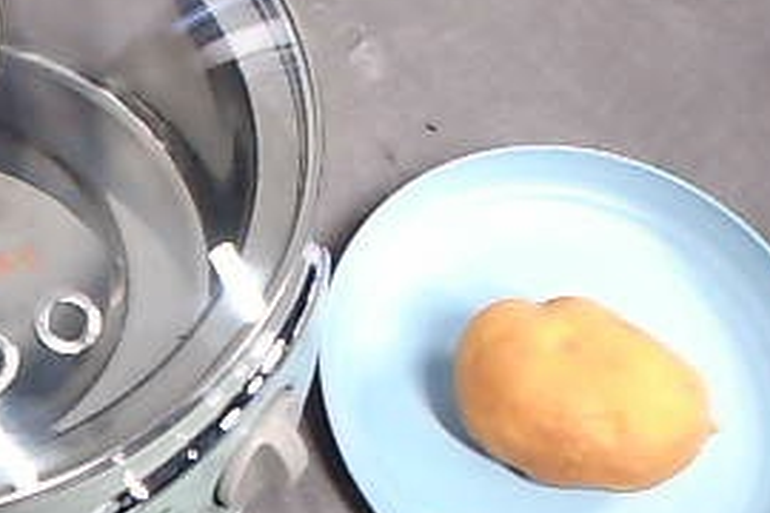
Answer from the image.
What's the physical length of the orange-brown potato (mm)?

around 90mm

In this image, is the orange-brown potato narrower than 40mm? (yes/no)

no

distance from camera to the orange-brown potato (mm)?

It's 437mm away.

